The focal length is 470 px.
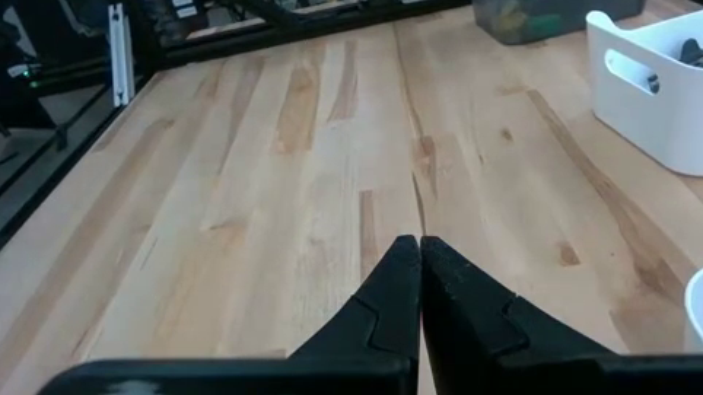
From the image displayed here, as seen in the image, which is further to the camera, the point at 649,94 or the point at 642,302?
the point at 649,94

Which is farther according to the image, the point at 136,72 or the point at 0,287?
the point at 136,72

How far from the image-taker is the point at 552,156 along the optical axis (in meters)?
0.353

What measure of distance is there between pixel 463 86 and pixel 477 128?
0.289ft

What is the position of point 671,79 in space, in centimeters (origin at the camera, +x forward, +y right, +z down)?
(27.2, 19.4, -7.2)

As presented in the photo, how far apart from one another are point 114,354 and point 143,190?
197 millimetres

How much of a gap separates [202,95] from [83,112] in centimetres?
18.2

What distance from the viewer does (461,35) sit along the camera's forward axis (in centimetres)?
59.0

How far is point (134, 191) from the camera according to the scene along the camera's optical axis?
461mm

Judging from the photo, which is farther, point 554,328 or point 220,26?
point 220,26

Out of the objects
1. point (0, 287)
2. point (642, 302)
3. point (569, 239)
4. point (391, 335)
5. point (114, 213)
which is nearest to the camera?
point (391, 335)

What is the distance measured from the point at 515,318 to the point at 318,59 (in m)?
0.611

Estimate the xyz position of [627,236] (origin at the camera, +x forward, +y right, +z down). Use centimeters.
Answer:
(27.5, 16.7, 2.4)

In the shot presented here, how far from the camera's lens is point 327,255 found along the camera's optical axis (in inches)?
12.87

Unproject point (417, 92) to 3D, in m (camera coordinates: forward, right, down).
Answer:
(0.491, 0.070, -0.110)

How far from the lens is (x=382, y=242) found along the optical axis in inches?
12.77

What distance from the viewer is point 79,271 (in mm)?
379

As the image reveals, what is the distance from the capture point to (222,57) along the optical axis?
74.1 cm

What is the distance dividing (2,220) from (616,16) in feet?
2.218

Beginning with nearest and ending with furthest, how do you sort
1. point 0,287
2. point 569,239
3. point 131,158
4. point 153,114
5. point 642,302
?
point 642,302 → point 569,239 → point 0,287 → point 131,158 → point 153,114

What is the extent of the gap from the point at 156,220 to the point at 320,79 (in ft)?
0.877

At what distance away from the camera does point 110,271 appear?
0.370 m

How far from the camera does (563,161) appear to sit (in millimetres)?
347
